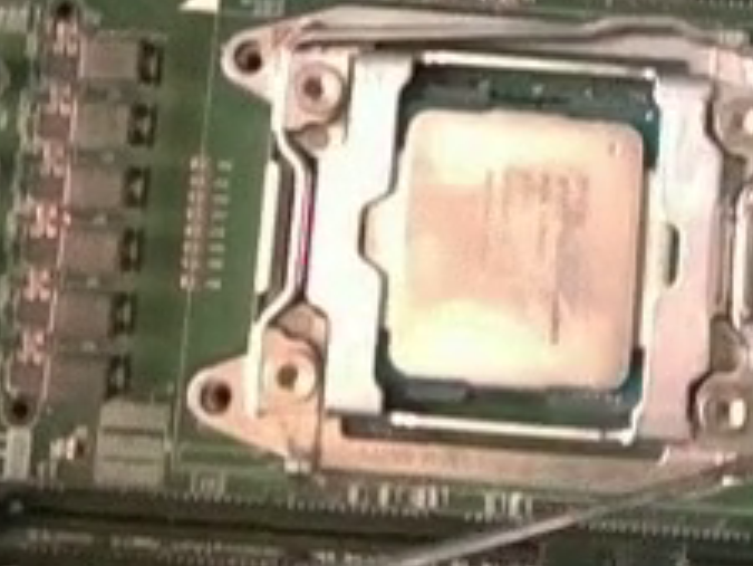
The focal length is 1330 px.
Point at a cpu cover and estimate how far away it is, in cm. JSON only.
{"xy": [717, 229], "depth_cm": 21.4}
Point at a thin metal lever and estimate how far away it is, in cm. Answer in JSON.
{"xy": [466, 550], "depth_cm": 21.2}
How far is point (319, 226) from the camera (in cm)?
21.4
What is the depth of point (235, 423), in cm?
21.4
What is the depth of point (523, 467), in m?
0.214
